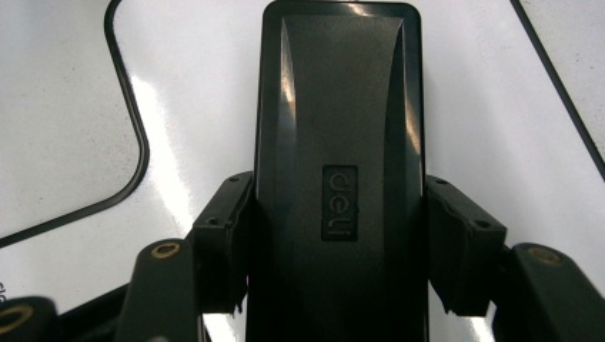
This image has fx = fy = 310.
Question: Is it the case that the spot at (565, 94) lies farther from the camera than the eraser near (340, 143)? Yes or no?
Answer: Yes

